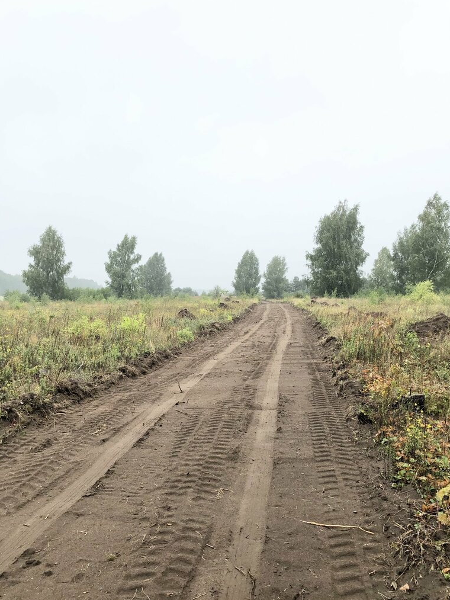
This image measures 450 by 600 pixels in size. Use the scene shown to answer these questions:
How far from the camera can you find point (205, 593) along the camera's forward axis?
2.25 m

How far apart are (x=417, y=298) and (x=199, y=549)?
2684 cm

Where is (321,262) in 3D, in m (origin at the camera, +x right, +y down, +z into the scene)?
(12.12, -4.67, 43.70)

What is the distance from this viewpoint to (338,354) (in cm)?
876

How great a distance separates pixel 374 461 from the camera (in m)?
3.87

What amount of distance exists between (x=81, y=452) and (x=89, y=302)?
30454 mm

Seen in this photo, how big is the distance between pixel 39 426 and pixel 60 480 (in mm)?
1733

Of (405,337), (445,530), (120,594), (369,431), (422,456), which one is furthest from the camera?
(405,337)

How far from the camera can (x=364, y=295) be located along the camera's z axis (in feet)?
132

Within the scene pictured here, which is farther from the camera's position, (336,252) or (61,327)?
(336,252)

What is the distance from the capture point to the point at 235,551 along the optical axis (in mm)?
2611

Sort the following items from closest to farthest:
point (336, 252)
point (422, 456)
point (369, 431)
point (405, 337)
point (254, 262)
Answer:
point (422, 456)
point (369, 431)
point (405, 337)
point (336, 252)
point (254, 262)

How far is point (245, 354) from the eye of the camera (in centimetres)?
1003

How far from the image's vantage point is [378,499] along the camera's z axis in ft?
10.5

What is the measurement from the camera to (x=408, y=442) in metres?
3.88

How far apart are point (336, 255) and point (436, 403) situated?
4017cm

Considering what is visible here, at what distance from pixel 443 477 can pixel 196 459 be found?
8.27 feet

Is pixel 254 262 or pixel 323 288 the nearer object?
pixel 323 288

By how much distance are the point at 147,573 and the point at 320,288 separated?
43782mm

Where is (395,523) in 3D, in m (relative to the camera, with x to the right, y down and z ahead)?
(1.41, 1.84, 2.83)

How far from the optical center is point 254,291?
225 ft

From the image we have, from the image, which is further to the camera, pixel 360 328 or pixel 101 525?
pixel 360 328

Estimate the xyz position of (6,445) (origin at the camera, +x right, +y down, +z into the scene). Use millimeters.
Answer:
(-2800, 1860, 4478)
